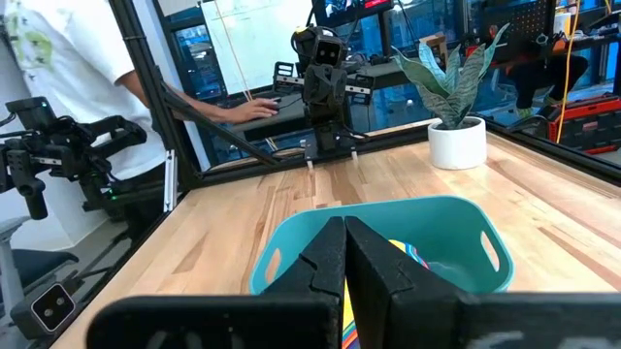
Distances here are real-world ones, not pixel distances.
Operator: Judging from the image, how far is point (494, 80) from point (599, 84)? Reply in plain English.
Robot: distance from point (494, 80) to point (599, 84) is roughly 3.7ft
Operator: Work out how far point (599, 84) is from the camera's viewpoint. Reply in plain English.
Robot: The range from the camera to point (599, 84) is 10.5ft.
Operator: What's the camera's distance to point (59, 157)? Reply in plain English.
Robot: In this image, the depth of point (59, 157) is roughly 2.0ft.
